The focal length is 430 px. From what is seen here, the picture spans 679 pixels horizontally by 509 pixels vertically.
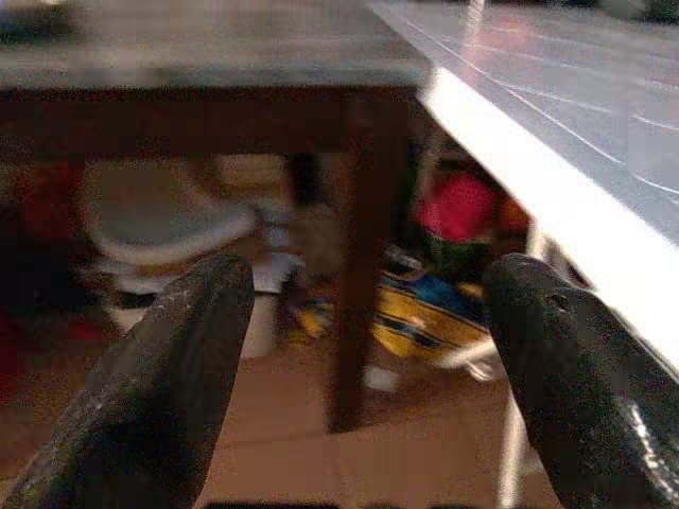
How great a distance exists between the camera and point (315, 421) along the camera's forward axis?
2.756 ft

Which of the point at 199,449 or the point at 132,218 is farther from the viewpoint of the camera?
the point at 132,218

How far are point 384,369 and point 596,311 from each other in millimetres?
894

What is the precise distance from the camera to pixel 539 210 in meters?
0.26

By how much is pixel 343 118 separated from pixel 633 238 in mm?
272

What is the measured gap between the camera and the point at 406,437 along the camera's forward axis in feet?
2.73

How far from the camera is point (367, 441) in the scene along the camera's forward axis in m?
0.82

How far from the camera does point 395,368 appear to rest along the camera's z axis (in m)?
0.93

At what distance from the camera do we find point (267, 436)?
812mm

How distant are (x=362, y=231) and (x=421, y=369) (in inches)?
20.52

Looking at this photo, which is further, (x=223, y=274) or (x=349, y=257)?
(x=349, y=257)

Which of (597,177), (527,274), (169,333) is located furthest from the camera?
(597,177)

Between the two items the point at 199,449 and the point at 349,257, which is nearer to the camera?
the point at 199,449

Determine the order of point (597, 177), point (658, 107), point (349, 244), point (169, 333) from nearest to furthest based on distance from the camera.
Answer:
point (169, 333) → point (597, 177) → point (658, 107) → point (349, 244)

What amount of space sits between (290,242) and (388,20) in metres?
0.49

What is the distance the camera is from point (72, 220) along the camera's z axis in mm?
858

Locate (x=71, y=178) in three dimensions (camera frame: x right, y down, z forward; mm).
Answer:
(-528, -146, 824)

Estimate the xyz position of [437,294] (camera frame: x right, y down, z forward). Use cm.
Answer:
(20.7, 8.9, 96.1)

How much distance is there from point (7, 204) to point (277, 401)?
65.0 centimetres

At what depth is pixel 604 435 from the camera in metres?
0.06

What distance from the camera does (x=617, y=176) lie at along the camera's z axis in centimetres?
24.4

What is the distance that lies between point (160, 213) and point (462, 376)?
0.70 m

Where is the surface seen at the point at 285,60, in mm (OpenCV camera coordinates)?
(-50, -164, 363)
